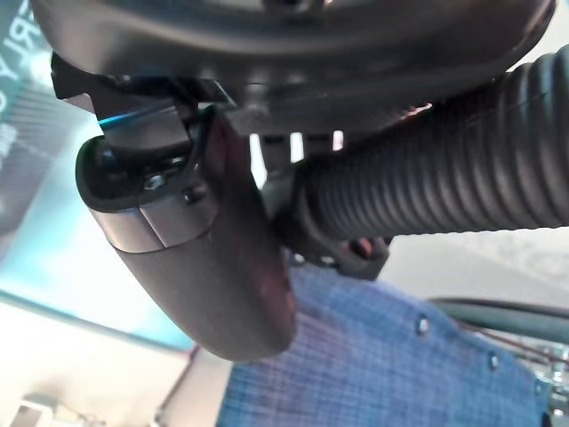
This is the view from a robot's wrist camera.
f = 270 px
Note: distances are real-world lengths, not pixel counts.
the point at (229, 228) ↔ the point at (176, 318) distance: 1.3 inches
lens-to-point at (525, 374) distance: 9.4 inches
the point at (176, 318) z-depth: 2.9 inches
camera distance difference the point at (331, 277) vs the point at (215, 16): 4.8 inches
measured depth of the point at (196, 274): 2.5 inches
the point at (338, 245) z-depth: 3.0 inches
